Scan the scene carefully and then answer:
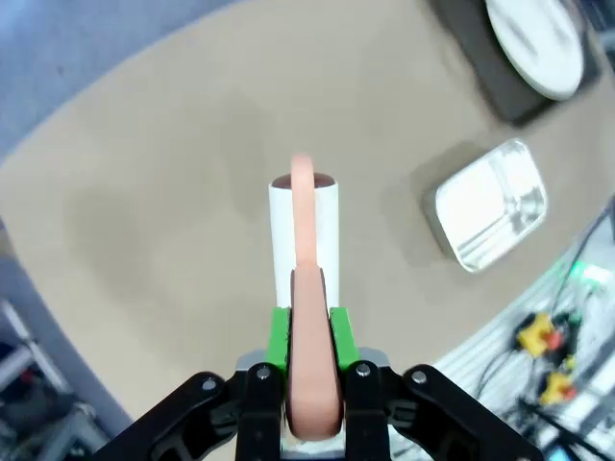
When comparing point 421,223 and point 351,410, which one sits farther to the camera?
point 421,223

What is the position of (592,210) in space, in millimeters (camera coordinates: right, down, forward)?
(562, -49, 523)

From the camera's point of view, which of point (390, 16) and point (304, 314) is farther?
point (390, 16)

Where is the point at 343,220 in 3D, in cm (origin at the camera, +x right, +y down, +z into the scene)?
(4.7, -2.0, 44.4)

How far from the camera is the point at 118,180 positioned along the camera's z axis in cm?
39.3

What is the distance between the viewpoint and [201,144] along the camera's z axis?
40.6 cm

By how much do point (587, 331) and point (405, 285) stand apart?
74.4 centimetres

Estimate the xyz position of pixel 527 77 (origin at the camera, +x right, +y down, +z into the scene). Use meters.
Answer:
(0.362, -0.260, 0.452)

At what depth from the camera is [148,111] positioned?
15.35 inches

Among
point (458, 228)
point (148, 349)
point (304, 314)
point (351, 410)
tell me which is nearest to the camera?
point (351, 410)

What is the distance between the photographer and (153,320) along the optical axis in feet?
1.378

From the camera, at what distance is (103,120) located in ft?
1.247

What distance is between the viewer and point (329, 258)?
8.48 inches

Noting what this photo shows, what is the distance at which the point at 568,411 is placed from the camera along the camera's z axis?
2.350 ft

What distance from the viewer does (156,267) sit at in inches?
16.27

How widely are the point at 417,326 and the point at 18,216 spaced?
596 millimetres

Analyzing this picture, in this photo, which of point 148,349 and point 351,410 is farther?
point 148,349

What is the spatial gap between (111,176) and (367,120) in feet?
1.108

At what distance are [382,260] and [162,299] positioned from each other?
29.3cm

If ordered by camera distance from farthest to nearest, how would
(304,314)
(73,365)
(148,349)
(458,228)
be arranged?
(73,365), (458,228), (148,349), (304,314)

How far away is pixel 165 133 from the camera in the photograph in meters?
0.397

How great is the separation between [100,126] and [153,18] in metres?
1.064

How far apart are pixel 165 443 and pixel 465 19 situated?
615 mm
